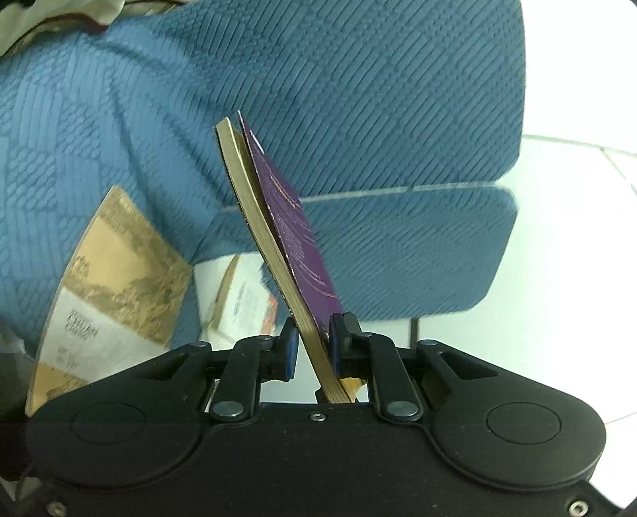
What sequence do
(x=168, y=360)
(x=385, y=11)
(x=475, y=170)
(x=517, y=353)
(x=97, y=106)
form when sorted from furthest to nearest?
1. (x=517, y=353)
2. (x=475, y=170)
3. (x=385, y=11)
4. (x=97, y=106)
5. (x=168, y=360)

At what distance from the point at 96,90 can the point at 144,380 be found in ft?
1.09

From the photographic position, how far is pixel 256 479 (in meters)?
0.04

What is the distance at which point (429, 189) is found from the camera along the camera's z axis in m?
0.44

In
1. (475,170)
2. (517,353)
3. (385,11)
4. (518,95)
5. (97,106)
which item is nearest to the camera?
(97,106)

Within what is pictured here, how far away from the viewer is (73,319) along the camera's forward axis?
21.7cm

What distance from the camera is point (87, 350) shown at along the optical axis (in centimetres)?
23.1

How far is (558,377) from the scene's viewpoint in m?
0.55

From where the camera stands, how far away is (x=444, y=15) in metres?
0.27

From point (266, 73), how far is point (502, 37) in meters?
0.34

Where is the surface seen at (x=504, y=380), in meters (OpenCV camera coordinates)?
(0.049, 0.033, 0.064)

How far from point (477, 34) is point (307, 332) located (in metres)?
0.42

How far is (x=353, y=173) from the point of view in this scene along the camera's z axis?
0.45 meters

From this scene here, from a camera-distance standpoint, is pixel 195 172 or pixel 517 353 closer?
pixel 195 172

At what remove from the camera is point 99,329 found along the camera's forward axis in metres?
0.25

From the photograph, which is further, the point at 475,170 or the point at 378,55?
the point at 475,170

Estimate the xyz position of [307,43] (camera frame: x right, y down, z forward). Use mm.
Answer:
(-14, -273, 321)

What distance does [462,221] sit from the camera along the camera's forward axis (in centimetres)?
44.3

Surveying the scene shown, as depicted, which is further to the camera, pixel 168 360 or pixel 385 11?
pixel 385 11

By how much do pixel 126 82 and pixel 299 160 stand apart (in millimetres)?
278

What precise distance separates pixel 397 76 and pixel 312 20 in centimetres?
13.6

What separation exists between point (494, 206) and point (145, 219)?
49.2 centimetres

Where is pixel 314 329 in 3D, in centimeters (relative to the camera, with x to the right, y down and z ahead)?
(-0.2, 3.3, 13.1)
